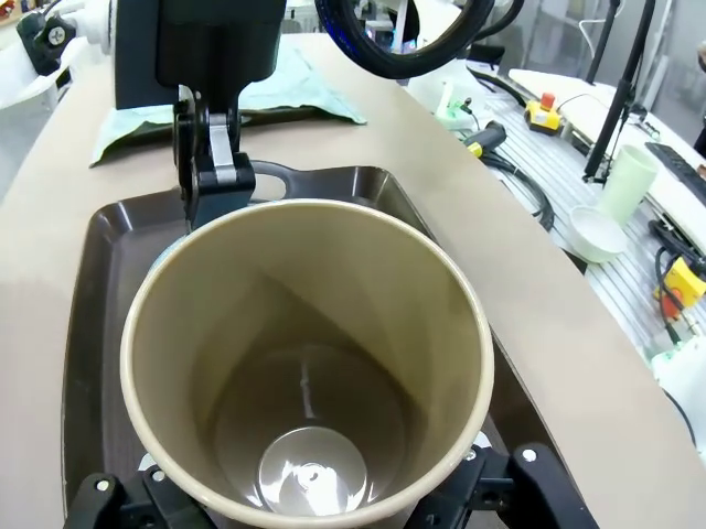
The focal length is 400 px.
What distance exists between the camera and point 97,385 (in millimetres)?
228

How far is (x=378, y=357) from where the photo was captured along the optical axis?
150 mm

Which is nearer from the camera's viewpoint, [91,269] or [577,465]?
[577,465]

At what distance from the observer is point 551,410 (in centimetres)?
25.0

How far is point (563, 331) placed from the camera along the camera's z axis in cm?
30.0

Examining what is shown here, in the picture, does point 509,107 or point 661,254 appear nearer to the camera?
point 661,254

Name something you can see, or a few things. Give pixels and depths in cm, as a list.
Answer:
- tan cup (310,365): 16.1 cm

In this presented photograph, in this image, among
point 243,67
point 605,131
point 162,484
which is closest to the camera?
point 162,484

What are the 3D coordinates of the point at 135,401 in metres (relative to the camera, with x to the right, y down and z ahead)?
(-0.047, 0.029, 0.078)

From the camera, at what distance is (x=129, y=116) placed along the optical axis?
46.4cm

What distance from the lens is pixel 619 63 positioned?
2.10 meters

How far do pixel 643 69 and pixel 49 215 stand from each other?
3.15 metres

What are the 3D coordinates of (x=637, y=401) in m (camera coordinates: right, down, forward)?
(0.241, 0.106, 0.254)

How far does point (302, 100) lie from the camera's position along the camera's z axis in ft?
1.65

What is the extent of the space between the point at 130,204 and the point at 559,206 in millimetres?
698

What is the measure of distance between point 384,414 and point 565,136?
3.299 ft

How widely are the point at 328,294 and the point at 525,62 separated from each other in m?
3.96

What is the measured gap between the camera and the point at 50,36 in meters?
0.12
